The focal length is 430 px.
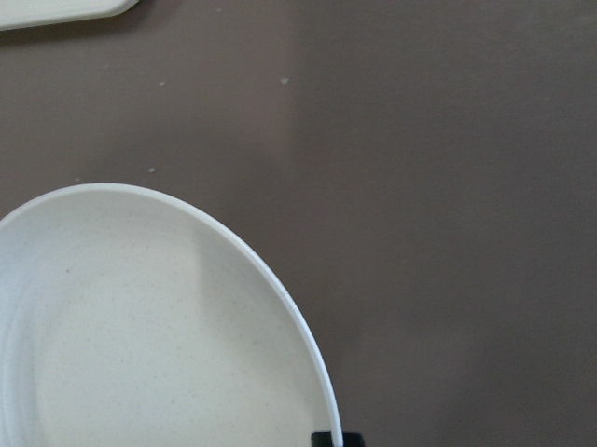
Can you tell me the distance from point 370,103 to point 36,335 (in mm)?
197

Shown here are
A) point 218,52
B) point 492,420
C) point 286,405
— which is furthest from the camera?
point 218,52

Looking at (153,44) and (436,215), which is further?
(153,44)

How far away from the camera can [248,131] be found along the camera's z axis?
9.28 inches

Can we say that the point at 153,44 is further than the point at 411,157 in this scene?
Yes

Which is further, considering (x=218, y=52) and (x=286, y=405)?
(x=218, y=52)

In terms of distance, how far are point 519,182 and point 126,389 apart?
0.649ft

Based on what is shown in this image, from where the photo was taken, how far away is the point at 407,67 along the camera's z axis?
0.20 m

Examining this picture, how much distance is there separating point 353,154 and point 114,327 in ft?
0.46

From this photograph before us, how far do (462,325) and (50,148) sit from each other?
27.5 cm

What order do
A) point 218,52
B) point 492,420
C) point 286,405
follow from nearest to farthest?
point 286,405 < point 492,420 < point 218,52

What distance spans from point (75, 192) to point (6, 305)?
7.3 cm

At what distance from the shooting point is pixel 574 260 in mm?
181

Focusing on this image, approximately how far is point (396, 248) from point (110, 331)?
0.454ft

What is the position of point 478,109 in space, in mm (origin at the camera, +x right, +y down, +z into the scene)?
(81, -51, 194)

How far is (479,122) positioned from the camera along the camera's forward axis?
194 millimetres

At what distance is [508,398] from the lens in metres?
0.19

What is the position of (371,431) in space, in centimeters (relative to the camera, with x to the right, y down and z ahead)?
(3.6, 10.4, 21.4)

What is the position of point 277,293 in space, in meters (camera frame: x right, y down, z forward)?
(-0.009, 0.029, 0.175)

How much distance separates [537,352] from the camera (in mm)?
187

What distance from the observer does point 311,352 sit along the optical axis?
0.17 meters

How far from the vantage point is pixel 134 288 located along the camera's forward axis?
0.19m

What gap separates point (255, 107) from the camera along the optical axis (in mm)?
234
